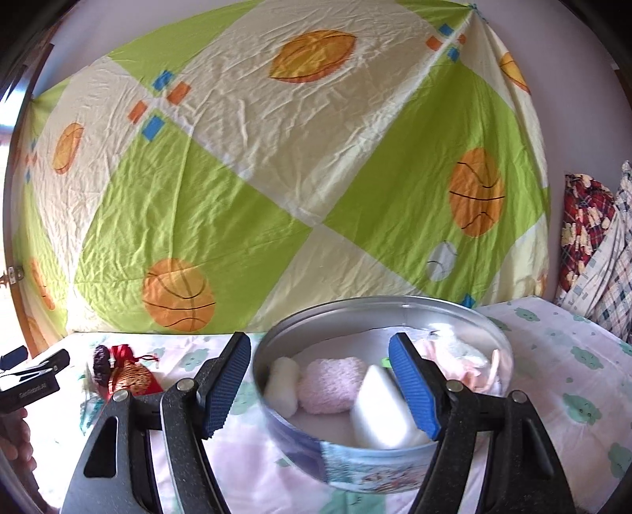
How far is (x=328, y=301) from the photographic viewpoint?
1.335 feet

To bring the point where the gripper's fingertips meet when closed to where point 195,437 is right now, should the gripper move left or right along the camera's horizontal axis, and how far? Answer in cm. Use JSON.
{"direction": "left", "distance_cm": 3.5}

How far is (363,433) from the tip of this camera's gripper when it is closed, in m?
0.096

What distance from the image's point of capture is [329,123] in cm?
31.0

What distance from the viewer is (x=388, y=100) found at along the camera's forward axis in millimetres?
304

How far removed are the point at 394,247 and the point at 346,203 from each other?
11.0 cm

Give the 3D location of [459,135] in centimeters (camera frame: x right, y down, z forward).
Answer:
(25.3, -24.6, 33.1)

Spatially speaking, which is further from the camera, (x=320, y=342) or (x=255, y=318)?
(x=255, y=318)

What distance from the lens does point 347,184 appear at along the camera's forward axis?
1.108 ft

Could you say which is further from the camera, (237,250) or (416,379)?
(237,250)

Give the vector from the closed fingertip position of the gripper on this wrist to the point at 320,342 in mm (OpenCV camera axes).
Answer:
(1, 69, 222)

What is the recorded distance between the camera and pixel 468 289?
1.314 ft

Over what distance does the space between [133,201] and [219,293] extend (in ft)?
0.739

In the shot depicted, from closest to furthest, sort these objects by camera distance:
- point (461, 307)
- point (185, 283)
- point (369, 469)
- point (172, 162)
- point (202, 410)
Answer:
point (202, 410)
point (369, 469)
point (461, 307)
point (172, 162)
point (185, 283)

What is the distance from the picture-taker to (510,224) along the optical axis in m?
0.364

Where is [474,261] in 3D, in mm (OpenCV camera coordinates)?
(290, -19, 386)

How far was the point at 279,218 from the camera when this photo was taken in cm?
34.2

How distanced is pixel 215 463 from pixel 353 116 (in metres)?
0.461

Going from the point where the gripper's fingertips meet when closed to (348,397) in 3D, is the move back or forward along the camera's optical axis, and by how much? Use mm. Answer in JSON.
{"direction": "forward", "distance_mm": 71}

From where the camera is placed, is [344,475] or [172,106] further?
[172,106]

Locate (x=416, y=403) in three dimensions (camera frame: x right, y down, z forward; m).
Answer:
(0.037, 0.050, 0.077)

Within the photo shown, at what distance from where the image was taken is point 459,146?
336mm

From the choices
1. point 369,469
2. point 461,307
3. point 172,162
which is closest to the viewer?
point 369,469

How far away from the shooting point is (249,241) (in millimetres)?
348

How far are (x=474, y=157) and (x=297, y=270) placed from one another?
1.239 feet

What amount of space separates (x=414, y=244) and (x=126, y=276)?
0.514m

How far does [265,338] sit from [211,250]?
0.558 feet
